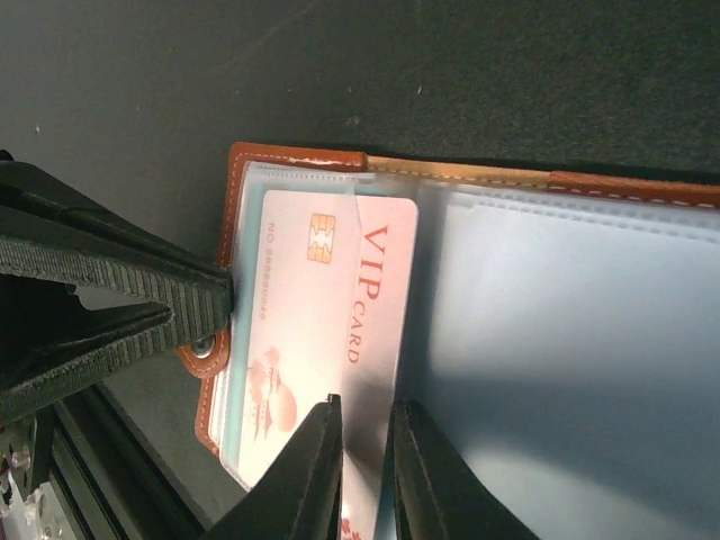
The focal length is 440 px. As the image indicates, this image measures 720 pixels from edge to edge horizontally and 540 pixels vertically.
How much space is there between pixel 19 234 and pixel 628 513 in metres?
0.14

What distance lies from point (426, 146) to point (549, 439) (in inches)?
2.50

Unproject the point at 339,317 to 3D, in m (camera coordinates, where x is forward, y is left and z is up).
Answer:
(0.100, 0.004, -0.010)

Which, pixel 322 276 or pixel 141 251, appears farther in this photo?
pixel 141 251

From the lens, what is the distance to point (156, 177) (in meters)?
0.18

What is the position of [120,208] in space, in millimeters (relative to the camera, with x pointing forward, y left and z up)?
(207, 111, 30)

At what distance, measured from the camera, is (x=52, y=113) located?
0.28 m

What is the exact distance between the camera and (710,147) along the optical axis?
6.5cm

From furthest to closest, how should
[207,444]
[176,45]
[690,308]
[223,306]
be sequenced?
1. [176,45]
2. [207,444]
3. [223,306]
4. [690,308]

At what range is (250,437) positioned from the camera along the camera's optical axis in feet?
0.41

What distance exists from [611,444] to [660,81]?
0.06m

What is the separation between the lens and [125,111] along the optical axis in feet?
0.67

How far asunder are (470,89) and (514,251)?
0.119 feet

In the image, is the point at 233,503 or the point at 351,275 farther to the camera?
the point at 233,503

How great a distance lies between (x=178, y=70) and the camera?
171 mm

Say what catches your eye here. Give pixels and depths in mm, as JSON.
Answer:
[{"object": "VIP card", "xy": [327, 305], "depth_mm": 102}]

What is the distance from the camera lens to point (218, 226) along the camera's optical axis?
5.97 inches

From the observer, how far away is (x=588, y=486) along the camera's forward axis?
0.242 ft
